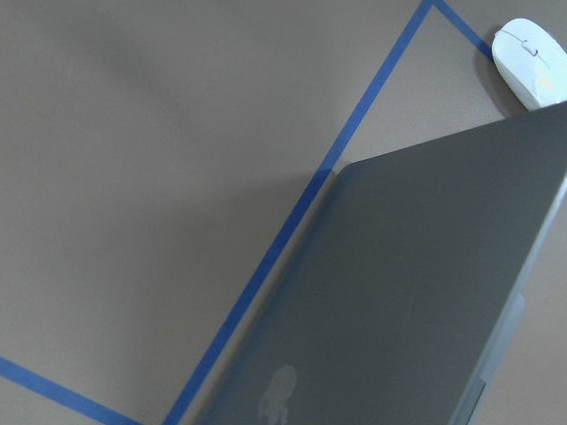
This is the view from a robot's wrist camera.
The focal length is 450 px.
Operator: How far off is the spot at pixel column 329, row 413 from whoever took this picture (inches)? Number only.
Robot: 7.2
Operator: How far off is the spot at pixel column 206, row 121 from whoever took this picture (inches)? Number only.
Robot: 12.4
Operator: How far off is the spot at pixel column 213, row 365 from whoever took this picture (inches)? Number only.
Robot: 12.3
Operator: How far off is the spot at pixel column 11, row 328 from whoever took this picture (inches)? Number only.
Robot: 10.9
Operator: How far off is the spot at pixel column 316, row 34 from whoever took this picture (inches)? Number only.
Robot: 13.4
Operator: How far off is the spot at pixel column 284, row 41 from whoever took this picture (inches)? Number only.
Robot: 13.1
